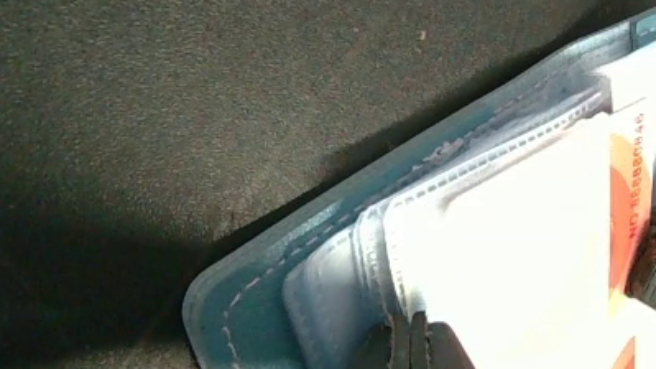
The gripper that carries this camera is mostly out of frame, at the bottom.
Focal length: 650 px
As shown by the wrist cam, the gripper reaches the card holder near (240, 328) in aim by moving up.
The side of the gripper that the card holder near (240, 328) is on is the left.
